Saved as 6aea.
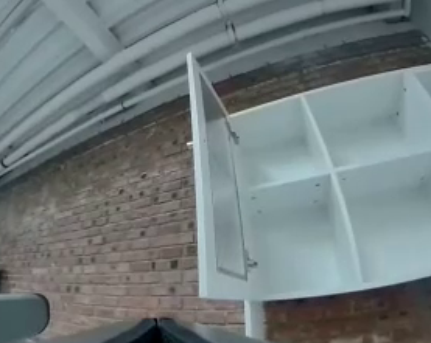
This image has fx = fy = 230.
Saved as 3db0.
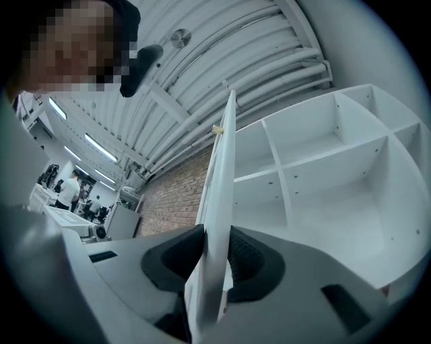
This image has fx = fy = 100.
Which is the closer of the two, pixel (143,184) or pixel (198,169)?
pixel (198,169)
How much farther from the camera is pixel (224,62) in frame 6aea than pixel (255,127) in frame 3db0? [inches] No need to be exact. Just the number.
36
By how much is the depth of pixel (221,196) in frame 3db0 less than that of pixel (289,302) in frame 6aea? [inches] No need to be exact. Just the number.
28
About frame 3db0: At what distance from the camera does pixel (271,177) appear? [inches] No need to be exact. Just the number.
12
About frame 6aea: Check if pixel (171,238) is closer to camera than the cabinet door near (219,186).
no
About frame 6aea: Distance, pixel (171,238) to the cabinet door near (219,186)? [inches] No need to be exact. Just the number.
26
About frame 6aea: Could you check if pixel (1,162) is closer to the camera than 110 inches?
yes
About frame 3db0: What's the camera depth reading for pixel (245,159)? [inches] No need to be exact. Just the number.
27
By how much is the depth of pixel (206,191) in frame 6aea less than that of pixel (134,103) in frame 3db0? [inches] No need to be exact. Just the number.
33
